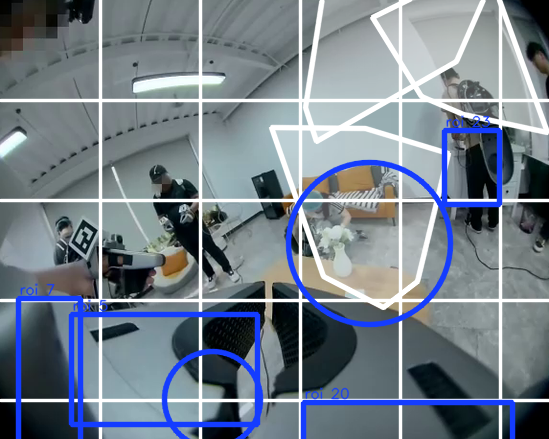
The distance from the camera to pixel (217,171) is 10.3 feet.
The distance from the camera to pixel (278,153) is 9.0 feet.
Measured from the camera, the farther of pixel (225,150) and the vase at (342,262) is pixel (225,150).
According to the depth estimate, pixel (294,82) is 5.9 feet from the camera.
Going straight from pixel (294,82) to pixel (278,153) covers 4.4 feet.
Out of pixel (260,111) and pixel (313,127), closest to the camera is pixel (313,127).
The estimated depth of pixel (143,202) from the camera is 7.3 feet.
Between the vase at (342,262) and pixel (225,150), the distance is 11.4 feet.
